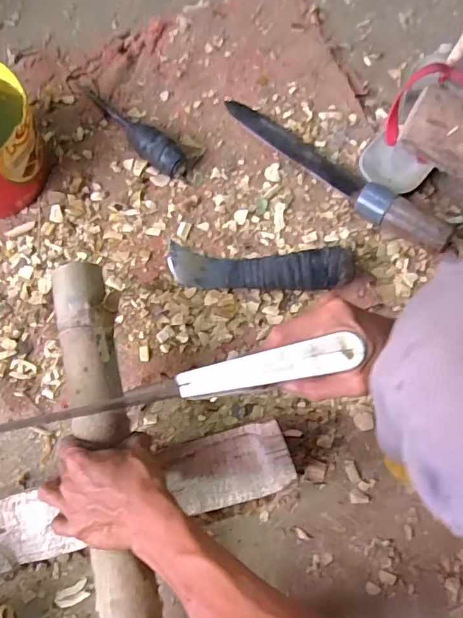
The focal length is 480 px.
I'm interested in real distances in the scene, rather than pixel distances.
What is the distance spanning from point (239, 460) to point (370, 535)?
153mm

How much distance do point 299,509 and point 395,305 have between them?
244 mm

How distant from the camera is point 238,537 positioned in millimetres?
469

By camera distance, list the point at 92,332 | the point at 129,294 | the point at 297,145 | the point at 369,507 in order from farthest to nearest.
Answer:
the point at 297,145 → the point at 129,294 → the point at 369,507 → the point at 92,332

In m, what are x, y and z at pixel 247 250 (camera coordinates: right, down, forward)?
(0.018, -0.066, 0.563)

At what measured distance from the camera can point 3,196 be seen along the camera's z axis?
538 millimetres

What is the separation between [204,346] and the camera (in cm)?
52.9

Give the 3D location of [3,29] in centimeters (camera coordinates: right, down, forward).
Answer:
(-31.5, -38.4, 67.2)

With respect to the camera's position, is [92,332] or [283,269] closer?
[92,332]

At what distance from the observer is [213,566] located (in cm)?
28.6

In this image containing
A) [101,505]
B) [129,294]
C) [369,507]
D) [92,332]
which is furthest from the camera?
[129,294]

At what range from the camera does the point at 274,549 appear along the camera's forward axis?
1.534 feet

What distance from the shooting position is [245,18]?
670mm

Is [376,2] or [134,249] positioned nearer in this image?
[134,249]

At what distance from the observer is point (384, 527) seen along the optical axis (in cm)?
47.8

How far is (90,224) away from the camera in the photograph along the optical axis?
0.57m

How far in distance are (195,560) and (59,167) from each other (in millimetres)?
481

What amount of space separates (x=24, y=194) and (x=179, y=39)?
0.29 m

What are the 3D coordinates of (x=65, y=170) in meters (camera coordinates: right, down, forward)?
(-0.203, -0.168, 0.587)

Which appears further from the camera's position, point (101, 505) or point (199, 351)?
point (199, 351)

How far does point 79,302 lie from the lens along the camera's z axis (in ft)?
1.39

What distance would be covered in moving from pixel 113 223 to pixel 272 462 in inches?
12.81

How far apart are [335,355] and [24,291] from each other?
371 millimetres
